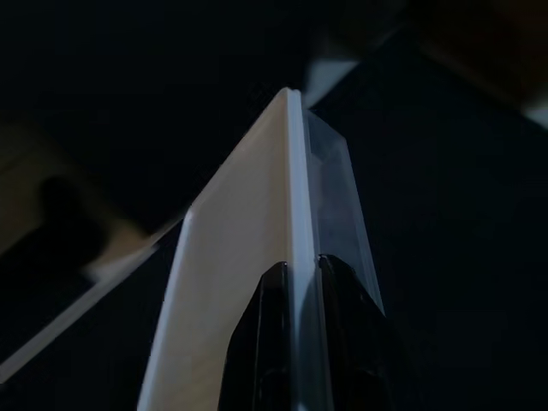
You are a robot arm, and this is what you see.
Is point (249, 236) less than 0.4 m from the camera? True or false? True
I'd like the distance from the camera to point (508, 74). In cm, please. Approx. 85.2 cm
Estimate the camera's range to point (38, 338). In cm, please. Approx. 66.2 cm
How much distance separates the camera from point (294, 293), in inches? Approx. 3.7 in
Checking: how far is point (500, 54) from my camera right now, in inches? Approx. 32.9 in
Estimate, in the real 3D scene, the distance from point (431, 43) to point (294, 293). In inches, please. Approx. 40.1 in
